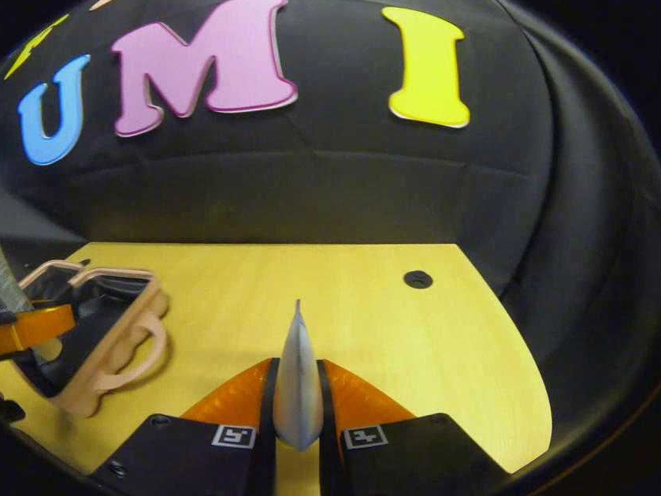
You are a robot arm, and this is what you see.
- the spot at pixel (477, 315) distance from viewpoint (cm): 35.7
- the spot at pixel (328, 74) compared to the spot at pixel (480, 174), nearer: spot at pixel (328, 74)
- far object the spot at pixel (489, 151) vs the spot at pixel (425, 87): spot at pixel (489, 151)
- depth reading for the spot at pixel (305, 318) (cm): 36.6
- the spot at pixel (164, 291) camera distance (cm): 40.3
- dist the spot at pixel (164, 291) to the spot at pixel (305, 318) (cm): 28.4
